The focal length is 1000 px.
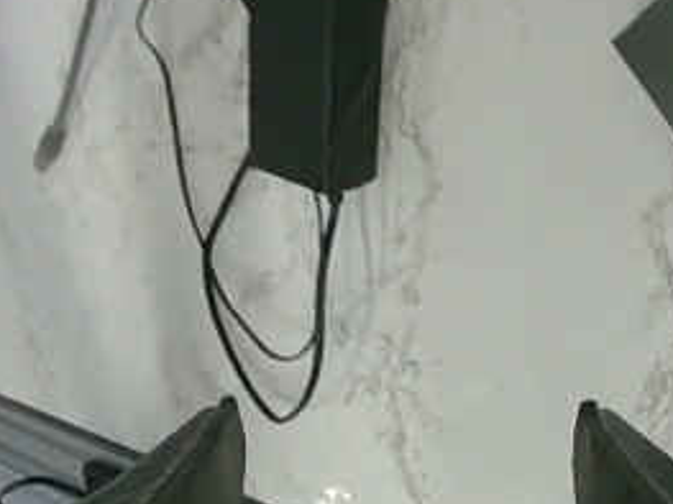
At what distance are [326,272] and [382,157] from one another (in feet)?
0.214

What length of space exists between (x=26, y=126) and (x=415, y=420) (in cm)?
37.4

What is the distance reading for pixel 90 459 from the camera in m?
0.804

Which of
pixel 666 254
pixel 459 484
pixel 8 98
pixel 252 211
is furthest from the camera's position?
pixel 8 98

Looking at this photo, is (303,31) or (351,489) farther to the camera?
(351,489)

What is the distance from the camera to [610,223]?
418mm

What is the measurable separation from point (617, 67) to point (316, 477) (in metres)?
0.327

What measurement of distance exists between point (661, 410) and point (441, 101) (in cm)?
17.1

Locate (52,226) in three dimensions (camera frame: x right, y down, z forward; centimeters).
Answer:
(-20.6, -1.8, 75.0)

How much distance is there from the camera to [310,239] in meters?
0.554

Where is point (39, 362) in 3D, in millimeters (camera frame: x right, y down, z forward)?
(-239, 90, 828)

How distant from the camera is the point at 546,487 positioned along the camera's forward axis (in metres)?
0.483

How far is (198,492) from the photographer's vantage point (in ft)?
0.395

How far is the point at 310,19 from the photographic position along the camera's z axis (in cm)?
45.7

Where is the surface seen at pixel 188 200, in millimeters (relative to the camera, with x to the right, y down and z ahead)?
(-89, -31, 622)

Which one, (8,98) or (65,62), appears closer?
(65,62)

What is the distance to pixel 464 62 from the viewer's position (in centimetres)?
44.9

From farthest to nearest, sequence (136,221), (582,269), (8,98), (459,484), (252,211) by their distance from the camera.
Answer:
(8,98), (136,221), (252,211), (459,484), (582,269)

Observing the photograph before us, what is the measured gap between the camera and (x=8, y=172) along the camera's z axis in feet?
2.527

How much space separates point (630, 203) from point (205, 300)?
0.990 feet

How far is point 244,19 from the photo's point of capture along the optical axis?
1.782 ft

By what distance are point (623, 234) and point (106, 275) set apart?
0.413 m

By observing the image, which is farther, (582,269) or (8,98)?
(8,98)
